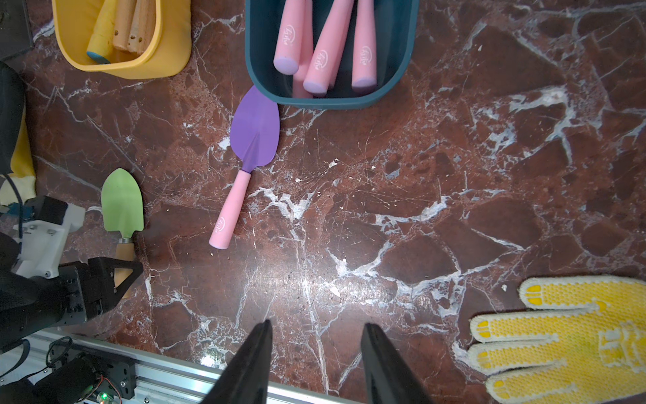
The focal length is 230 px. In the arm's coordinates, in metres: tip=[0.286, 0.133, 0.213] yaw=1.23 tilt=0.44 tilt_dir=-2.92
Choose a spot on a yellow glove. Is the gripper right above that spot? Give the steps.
Yellow glove: pixel (575, 347)
Going straight down, the gripper lands at: (355, 228)
Error right in the image ~ 0.238 m
Error up in the image ~ -0.109 m
Image right, in the arm's axes = (cos(yaw), sin(yaw)) = (cos(1.23), sin(1.23)) = (0.334, 0.942)
Image up, in the arm's axes = (-sin(yaw), cos(yaw)) = (-0.942, 0.334)
Move = error right * image right + error up * image up = 0.238 * (0.334, 0.942) + (-0.109) * (-0.942, 0.334) = (0.182, 0.188) m
Goal = tip + move = (0.286, 0.133) + (0.182, 0.188) = (0.468, 0.321) m
Length of the move = sqrt(0.182**2 + 0.188**2) = 0.262 m
Lined up (within 0.02 m)? 0.262 >= 0.02, so no
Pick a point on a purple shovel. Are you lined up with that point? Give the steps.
Purple shovel: pixel (256, 118)
Going straight down, the gripper lands at: (355, 228)
Error right in the image ~ -0.131 m
Error up in the image ~ 0.134 m
Image right, in the arm's axes = (cos(yaw), sin(yaw)) = (cos(1.23), sin(1.23)) = (0.334, 0.942)
Image up, in the arm's axes = (-sin(yaw), cos(yaw)) = (-0.942, 0.334)
Move = error right * image right + error up * image up = -0.131 * (0.334, 0.942) + 0.134 * (-0.942, 0.334) = (-0.170, -0.079) m
Goal = tip + move = (0.286, 0.133) + (-0.170, -0.079) = (0.116, 0.054) m
Length of the move = sqrt((-0.170)**2 + (-0.079)**2) = 0.187 m
Lined up (within 0.02 m)? 0.187 >= 0.02, so no
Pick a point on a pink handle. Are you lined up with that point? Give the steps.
Pink handle: pixel (225, 225)
Going straight down, the gripper lands at: (355, 228)
Error right in the image ~ -0.168 m
Error up in the image ~ 0.003 m
Image right, in the arm's axes = (cos(yaw), sin(yaw)) = (cos(1.23), sin(1.23)) = (0.334, 0.942)
Image up, in the arm's axes = (-sin(yaw), cos(yaw)) = (-0.942, 0.334)
Move = error right * image right + error up * image up = -0.168 * (0.334, 0.942) + 0.003 * (-0.942, 0.334) = (-0.059, -0.157) m
Goal = tip + move = (0.286, 0.133) + (-0.059, -0.157) = (0.227, -0.024) m
Length of the move = sqrt((-0.059)**2 + (-0.157)**2) = 0.168 m
Lined up (within 0.02 m)? 0.168 >= 0.02, so no
